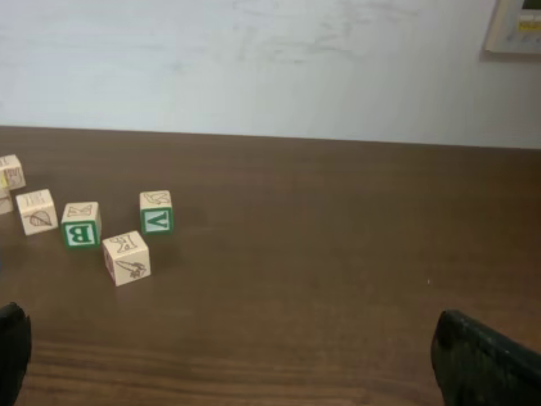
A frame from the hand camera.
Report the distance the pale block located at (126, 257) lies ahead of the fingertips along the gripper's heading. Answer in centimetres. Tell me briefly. 20.7 centimetres forward.
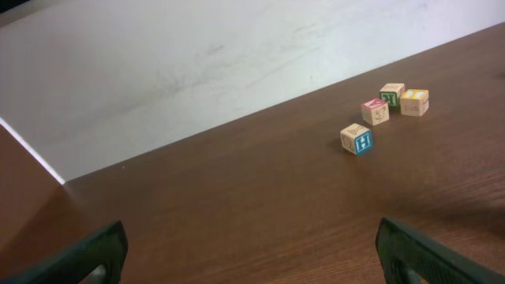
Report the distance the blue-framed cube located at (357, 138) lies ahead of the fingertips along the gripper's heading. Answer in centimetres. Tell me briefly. 25.4 centimetres forward.
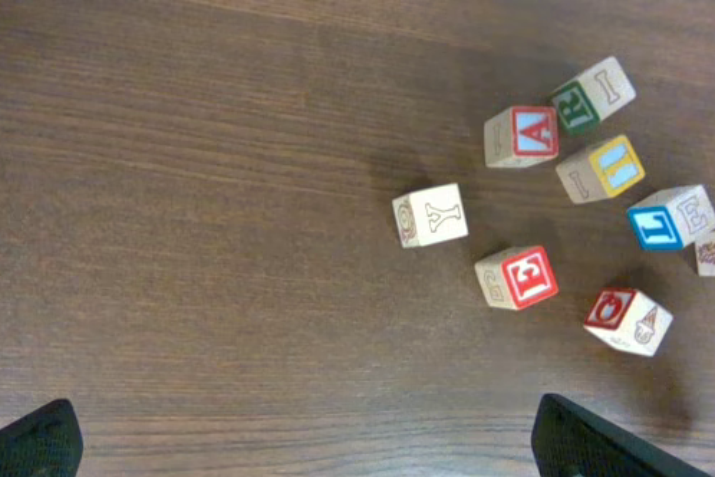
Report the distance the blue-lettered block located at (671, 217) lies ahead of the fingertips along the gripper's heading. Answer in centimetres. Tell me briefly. 19.9 centimetres forward.
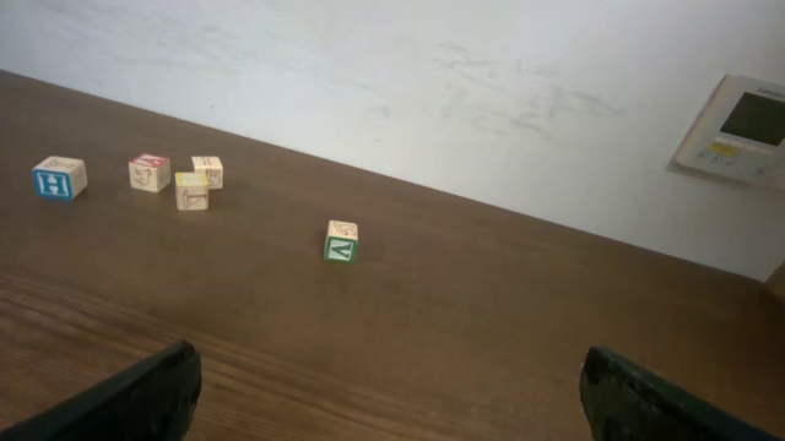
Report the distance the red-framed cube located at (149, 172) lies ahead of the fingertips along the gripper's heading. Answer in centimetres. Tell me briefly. 33.6 centimetres forward.
